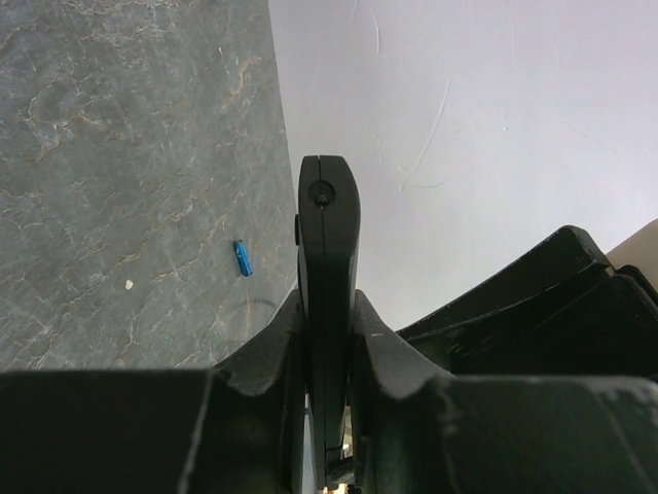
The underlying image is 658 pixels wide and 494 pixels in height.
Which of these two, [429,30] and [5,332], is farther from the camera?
[429,30]

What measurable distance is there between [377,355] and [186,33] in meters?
0.369

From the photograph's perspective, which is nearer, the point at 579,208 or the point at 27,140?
the point at 27,140

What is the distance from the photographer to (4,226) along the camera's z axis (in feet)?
0.587

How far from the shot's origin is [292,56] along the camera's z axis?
0.663 m

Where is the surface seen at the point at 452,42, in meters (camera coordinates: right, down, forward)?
(0.188, -0.329, 0.641)

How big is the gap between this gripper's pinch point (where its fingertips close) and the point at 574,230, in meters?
0.106

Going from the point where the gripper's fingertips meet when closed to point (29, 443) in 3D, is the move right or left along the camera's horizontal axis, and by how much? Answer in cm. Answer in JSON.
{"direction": "left", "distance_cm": 2.1}

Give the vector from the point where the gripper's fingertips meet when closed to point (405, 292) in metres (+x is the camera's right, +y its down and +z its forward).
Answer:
(0.140, 0.068, 0.641)

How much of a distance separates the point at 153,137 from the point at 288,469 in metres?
0.281

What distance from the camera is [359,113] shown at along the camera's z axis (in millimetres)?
685

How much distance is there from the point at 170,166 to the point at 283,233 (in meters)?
0.308

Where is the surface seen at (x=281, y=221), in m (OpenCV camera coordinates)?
(-0.083, -0.040, 0.615)

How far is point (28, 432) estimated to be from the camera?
0.031 metres

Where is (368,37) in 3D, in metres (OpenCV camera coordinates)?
(0.054, -0.340, 0.648)

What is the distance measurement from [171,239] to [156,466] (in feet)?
1.000

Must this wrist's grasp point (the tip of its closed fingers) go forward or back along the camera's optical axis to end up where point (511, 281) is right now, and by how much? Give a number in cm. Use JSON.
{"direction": "forward", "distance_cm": 2.4}

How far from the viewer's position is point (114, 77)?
25.8cm

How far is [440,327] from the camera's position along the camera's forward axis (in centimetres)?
17.5

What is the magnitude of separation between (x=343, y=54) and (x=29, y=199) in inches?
22.61

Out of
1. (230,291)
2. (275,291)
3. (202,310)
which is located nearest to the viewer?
(202,310)

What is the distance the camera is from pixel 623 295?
0.151m

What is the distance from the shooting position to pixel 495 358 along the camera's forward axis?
0.189 meters

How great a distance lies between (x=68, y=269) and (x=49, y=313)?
0.082ft

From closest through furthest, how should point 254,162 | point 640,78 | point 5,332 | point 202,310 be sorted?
1. point 5,332
2. point 202,310
3. point 254,162
4. point 640,78

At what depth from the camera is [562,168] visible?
68.2 cm

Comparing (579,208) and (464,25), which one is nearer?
(464,25)
